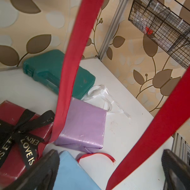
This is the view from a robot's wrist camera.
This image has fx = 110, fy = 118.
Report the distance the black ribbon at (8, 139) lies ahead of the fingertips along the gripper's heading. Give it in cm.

9.3 cm

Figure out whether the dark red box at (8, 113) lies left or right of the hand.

Left

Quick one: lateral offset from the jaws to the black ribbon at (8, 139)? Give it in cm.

Left: 21.1 cm

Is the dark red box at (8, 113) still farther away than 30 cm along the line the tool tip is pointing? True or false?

False

